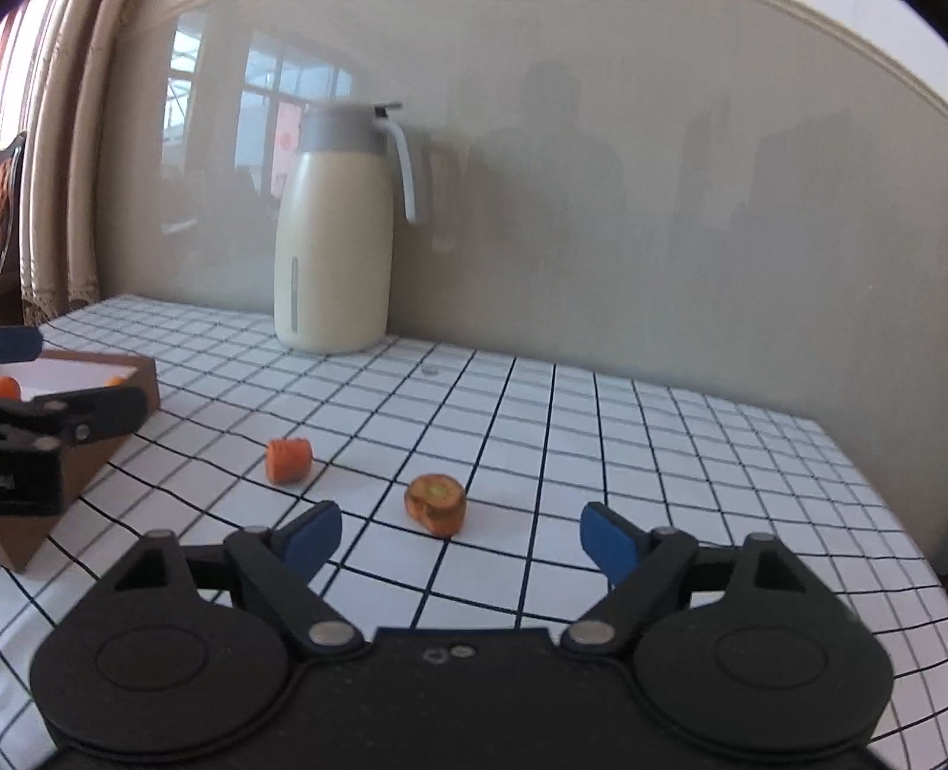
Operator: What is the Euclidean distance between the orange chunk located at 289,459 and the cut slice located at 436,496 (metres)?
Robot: Approximately 0.094 m.
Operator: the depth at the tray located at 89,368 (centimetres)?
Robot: 29.3 cm.
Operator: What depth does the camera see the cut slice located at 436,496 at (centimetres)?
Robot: 23.7 cm, roughly.
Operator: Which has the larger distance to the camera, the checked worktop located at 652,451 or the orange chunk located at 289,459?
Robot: It would be the checked worktop.
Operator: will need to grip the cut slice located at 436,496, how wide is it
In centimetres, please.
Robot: Looks like 3.6 cm.
